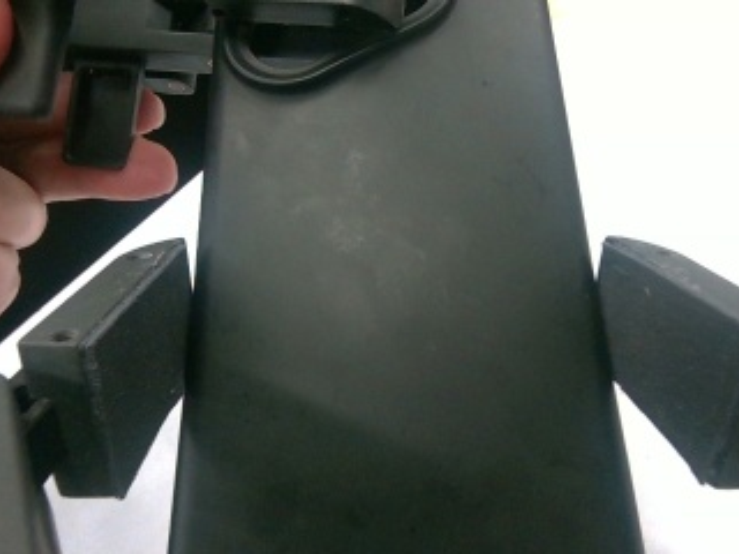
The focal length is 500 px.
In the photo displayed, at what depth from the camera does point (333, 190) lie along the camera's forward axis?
93 mm

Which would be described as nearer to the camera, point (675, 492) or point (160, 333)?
point (160, 333)

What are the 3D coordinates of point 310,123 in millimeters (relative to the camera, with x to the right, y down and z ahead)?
(-11, -30, 97)

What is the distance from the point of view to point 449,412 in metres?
0.083

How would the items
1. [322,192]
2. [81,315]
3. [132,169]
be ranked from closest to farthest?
[81,315]
[322,192]
[132,169]

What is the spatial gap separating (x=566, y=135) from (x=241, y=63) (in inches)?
2.60

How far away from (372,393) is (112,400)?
0.129ft

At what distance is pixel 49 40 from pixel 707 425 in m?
0.129

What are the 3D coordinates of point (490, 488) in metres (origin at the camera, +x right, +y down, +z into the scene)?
(0.019, 0.033, 0.080)

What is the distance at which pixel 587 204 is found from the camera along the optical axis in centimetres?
22.4

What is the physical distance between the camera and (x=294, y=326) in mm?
87

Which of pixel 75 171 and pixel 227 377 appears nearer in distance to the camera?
pixel 227 377

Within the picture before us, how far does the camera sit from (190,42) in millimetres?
122

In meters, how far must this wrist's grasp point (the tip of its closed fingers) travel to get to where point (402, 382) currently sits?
0.031

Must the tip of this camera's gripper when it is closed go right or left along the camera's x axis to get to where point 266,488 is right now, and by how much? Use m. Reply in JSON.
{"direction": "left", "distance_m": 0.022}

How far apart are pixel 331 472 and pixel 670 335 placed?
0.056 meters

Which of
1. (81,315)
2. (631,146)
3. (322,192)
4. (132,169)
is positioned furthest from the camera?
(631,146)

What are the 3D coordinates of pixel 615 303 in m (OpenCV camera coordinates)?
(0.043, 0.005, 0.088)

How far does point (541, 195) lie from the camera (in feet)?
0.308

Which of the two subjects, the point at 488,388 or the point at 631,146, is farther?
the point at 631,146

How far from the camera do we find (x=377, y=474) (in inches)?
3.16

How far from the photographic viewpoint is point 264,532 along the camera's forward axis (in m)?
0.078

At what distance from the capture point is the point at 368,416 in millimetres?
83

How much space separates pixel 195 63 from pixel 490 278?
9.4 centimetres

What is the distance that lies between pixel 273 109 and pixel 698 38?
11.12 inches

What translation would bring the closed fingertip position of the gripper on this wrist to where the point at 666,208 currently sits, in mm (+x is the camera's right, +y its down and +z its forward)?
(113, -34, 91)

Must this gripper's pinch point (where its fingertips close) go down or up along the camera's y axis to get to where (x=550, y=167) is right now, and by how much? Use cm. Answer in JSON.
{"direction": "up", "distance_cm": 2.7}
